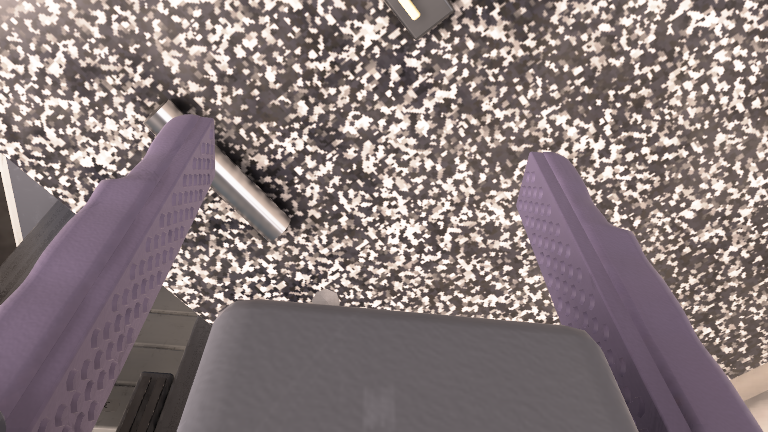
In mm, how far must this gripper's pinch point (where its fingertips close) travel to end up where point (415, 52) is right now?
200

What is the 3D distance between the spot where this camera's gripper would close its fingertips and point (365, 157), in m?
0.217

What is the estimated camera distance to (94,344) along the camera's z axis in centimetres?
9.2

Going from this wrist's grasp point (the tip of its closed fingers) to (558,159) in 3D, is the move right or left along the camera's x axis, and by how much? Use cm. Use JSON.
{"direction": "right", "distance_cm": 4.8}

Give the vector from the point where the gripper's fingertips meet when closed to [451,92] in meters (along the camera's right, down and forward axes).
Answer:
(0.042, -0.057, 0.195)

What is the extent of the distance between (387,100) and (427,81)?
0.025m

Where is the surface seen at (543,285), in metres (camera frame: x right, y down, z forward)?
(0.109, 0.047, 0.435)

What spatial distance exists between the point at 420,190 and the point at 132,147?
0.175m

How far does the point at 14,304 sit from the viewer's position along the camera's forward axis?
93 millimetres

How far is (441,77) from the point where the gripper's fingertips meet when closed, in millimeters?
204

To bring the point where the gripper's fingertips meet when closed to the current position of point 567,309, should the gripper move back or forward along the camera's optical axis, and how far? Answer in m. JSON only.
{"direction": "back", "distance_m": 0.041}

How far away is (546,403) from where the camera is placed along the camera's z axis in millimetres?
44

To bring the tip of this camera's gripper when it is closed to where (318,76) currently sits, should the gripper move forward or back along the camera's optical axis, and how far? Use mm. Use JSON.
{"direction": "forward", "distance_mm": 190}

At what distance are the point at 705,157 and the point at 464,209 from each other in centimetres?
14.8

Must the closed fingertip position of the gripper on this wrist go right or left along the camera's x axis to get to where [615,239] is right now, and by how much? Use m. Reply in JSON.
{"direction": "right", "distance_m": 0.050}

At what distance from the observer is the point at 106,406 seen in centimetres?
86.6

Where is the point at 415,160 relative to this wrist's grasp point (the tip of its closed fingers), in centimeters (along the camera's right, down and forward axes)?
(2.2, -2.0, 21.7)

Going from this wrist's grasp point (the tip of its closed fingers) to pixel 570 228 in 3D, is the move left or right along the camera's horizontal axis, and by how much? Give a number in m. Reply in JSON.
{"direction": "right", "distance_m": 0.042}

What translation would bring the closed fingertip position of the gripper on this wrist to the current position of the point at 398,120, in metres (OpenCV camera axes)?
(0.012, -0.042, 0.204)

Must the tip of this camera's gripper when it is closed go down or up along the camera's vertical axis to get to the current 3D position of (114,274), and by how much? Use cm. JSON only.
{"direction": "down", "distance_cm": 2.3}
